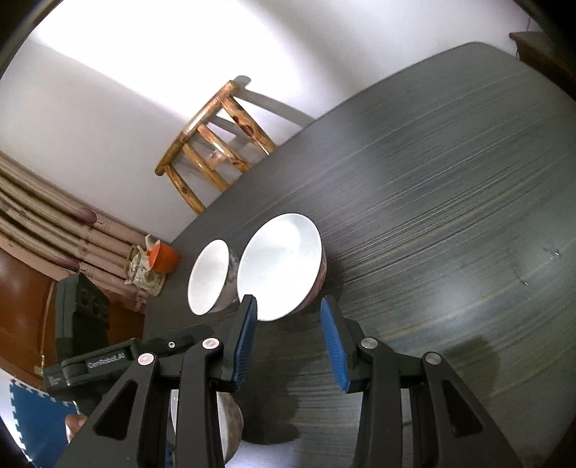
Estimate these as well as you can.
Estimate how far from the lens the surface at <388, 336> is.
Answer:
about 6.4in
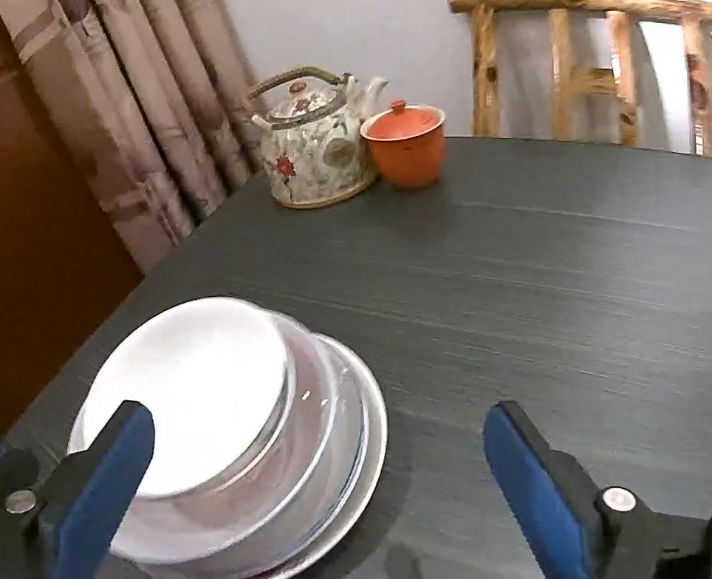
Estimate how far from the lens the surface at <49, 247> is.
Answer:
about 31.2in
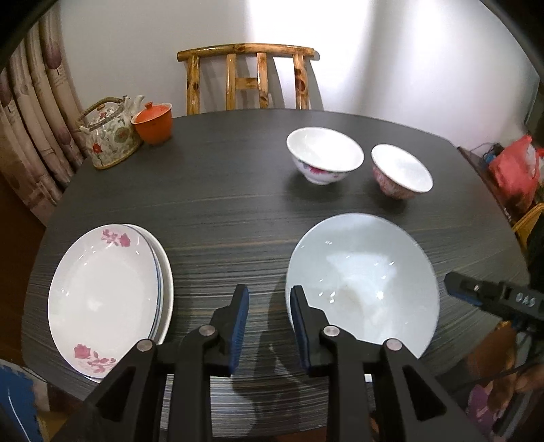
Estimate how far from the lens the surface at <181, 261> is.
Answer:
about 8.8in
